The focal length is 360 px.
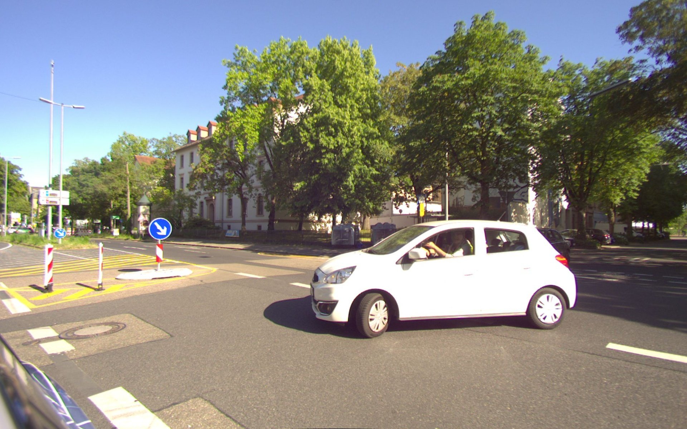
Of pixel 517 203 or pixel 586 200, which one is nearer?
pixel 586 200

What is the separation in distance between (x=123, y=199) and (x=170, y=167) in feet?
33.9

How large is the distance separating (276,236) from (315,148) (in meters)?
11.0

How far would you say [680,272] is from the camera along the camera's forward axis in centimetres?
1112

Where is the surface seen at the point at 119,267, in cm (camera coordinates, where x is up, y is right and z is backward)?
(-166, -683, -1115)

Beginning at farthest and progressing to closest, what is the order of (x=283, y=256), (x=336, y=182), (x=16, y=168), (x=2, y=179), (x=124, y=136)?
(x=124, y=136)
(x=16, y=168)
(x=2, y=179)
(x=336, y=182)
(x=283, y=256)

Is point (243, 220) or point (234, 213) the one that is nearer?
point (243, 220)

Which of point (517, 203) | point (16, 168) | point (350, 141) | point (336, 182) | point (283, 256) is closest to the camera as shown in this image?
point (283, 256)

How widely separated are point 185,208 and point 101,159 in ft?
44.3

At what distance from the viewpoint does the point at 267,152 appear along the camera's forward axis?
3430cm

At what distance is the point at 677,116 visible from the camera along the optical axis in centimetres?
1855

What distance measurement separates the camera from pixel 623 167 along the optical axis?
31.5 m

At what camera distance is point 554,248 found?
4879 millimetres

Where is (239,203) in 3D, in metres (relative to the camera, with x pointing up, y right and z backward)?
(1.14, -12.61, -45.48)

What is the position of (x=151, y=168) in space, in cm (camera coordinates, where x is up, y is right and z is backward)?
(719, -3049, -5830)

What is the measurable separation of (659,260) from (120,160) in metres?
52.5

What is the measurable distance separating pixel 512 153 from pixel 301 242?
15251mm

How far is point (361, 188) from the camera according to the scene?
27158 millimetres

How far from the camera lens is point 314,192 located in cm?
2744

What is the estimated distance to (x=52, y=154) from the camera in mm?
28016

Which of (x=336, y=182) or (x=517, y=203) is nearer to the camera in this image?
(x=336, y=182)

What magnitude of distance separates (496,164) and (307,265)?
10.4 metres

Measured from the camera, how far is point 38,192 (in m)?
27.1
